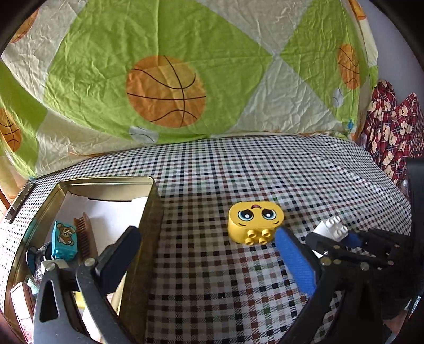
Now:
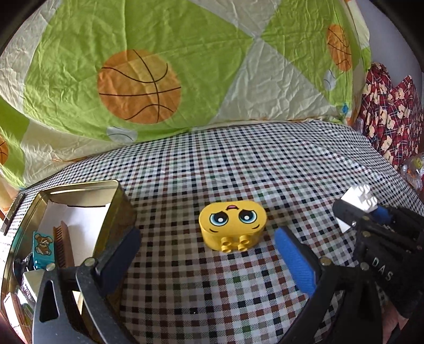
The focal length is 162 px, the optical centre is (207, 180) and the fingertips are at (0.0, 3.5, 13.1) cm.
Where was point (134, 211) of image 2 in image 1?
[162, 207]
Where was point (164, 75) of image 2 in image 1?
[192, 84]
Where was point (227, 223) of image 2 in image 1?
[253, 218]
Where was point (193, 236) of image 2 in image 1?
[219, 231]
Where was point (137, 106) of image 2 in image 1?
[163, 110]
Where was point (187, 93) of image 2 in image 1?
[211, 102]
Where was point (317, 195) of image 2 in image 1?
[322, 201]
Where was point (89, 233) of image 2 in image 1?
[115, 227]
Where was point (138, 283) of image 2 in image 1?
[168, 272]
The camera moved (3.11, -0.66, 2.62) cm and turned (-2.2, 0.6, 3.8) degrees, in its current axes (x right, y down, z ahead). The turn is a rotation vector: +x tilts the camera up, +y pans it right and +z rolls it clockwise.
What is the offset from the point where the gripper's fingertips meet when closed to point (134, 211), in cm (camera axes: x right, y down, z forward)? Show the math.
Same point in image 1: (162, 207)
Lens distortion: too large to triangulate
Estimated depth ≈ 18.8 cm
Right of the camera ≈ -9.2 cm
Down from the camera ≈ 3.8 cm
From the fingertips = (right, down, depth) - fingertips = (-9.2, 3.8, 18.8) - (0.0, 3.5, 13.1) = (-9.2, 0.3, 5.7) cm
Between the fingers? no
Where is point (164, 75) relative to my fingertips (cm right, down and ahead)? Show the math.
Same point in image 1: (192, 84)
Lens distortion: too large to triangulate
Estimated depth ≈ 23.8 cm
Right of the camera ≈ -7.6 cm
Down from the camera ≈ -18.8 cm
From the fingertips = (right, down, depth) - fingertips = (-7.6, -18.8, 23.8) - (0.0, 3.5, 13.1) = (-7.6, -22.3, 10.7) cm
Between the fingers? no
